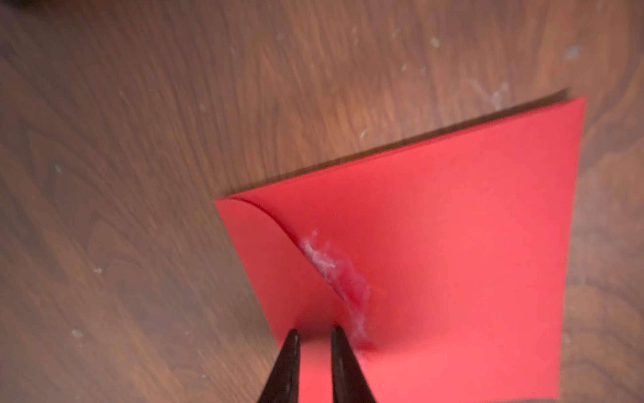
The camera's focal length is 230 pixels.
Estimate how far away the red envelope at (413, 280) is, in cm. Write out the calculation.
Real size ≈ 10.7 cm
Opposite edges: (264, 312), (568, 247)
Size in the image = √((568 - 264)² + (312 - 247)²) = 311 px
Depth = focal length · real size / size in the image = 230 · 10.7 / 311 = 7.9 cm
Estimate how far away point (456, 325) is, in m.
0.085
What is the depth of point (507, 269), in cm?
7.6
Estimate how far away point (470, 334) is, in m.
0.086
